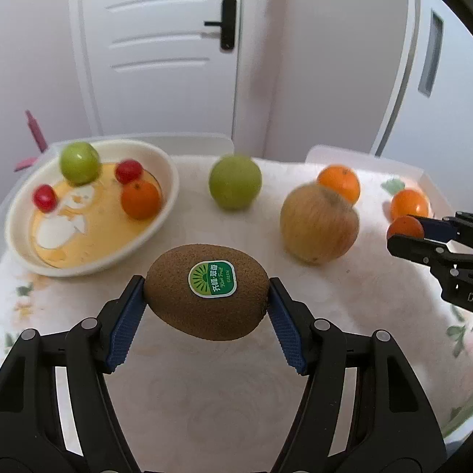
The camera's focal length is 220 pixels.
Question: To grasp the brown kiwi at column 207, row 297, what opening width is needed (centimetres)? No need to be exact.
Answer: Approximately 6 cm.

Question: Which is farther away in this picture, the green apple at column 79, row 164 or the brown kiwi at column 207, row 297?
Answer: Farther: the green apple

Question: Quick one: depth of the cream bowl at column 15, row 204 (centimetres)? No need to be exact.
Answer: About 18 cm.

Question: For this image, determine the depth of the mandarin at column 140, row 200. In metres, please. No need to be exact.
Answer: The camera is 0.20 m from the mandarin at column 140, row 200.

